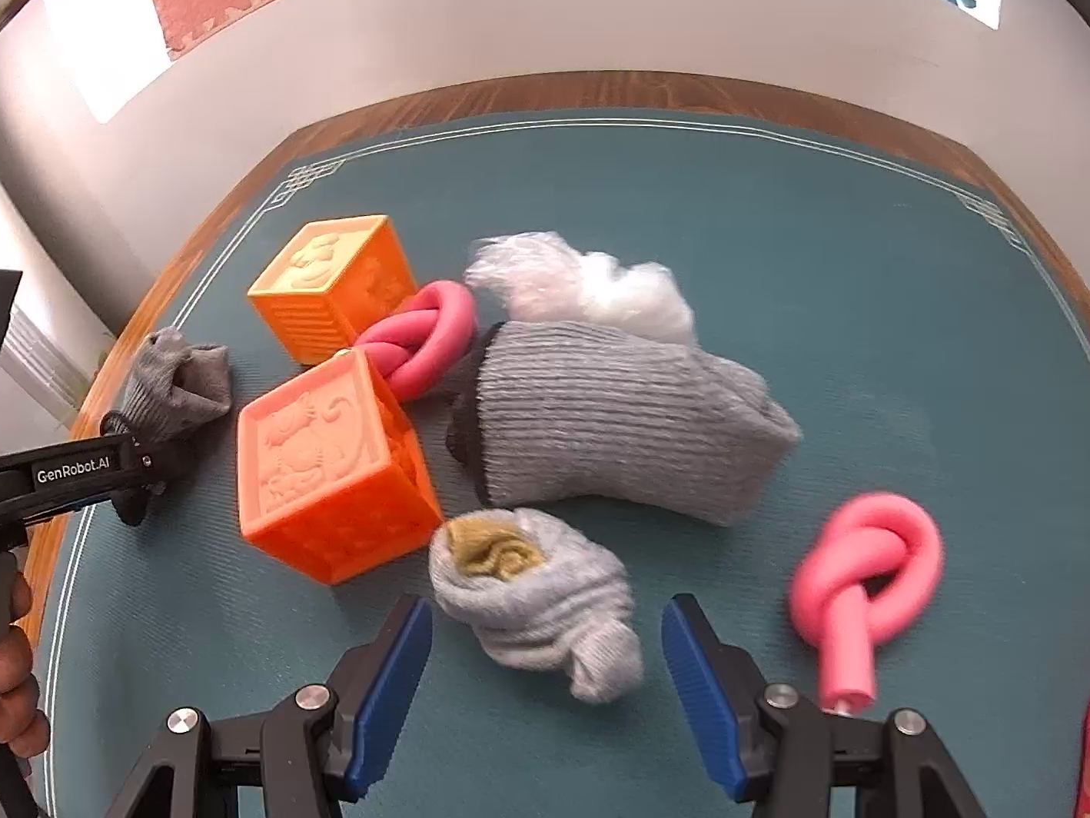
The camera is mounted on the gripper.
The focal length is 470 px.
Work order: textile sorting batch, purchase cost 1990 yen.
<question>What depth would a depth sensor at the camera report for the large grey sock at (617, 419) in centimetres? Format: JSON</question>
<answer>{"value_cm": 12.6}</answer>
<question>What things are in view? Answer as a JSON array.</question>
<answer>["orange blocks", "pink knotted toys", "grey socks", "crumpled clear and white plastic", "teal mat", "gripper jaws with blue pads", "hand"]</answer>
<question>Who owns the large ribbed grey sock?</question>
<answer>I can't tell who owns it from the photo.</answer>
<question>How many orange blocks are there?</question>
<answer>Two orange blocks</answer>
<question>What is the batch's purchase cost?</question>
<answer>The purchase cost is 1990 yen.</answer>
